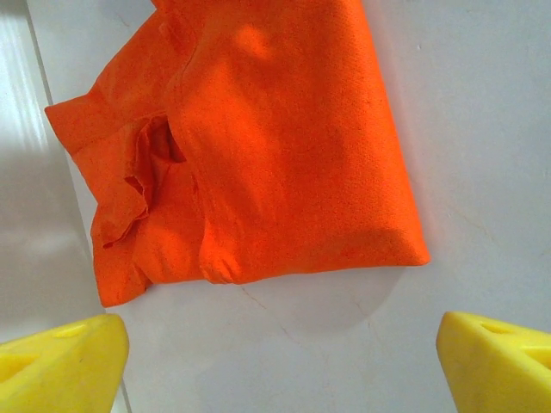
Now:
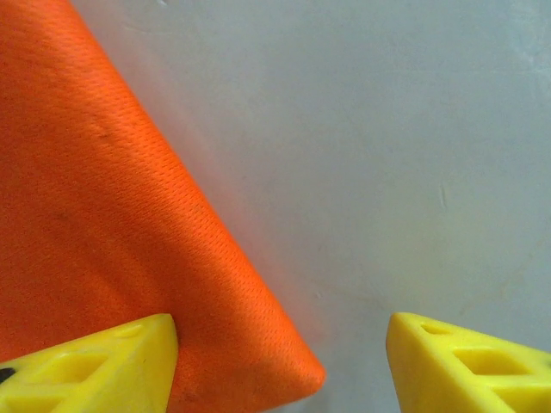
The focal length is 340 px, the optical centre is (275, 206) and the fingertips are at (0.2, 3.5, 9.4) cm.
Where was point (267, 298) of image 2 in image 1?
[407, 200]
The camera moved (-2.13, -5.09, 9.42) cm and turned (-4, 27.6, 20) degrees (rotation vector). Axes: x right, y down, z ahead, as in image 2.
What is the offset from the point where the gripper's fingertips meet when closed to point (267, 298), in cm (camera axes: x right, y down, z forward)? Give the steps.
Match in image 1: (407, 200)
Lens distortion: small
Without the rotation = (407, 200) rotated by (4, -27.6, -20) degrees = (227, 163)
Disparity in y = 163 - 298 = -135 px
Pixels from centre = 163 - 206 = -43 px
Depth = (focal length * move down - pixels from centre * move ahead) / disparity = (340 * (-5.09) - (-43) * 9.42) / (-135) = (-1730.6 - (-405.06)) / (-135) = -1325.54 / (-135) = 9.8 cm
Right of the camera = (x - centre x) * depth / focal length = (267 - 275) * 9.8 / 340 = -0.2 cm
Down from the camera = (y - centre y) * depth / focal length = (298 - 206) * 9.8 / 340 = 2.7 cm
Offset = (right, down, depth) - fingertips = (-0.2, 2.7, 9.8) - (0.2, 3.5, 9.4) = (-0.4, -0.8, 0.4) cm
Is that point where the fingertips would close? maybe
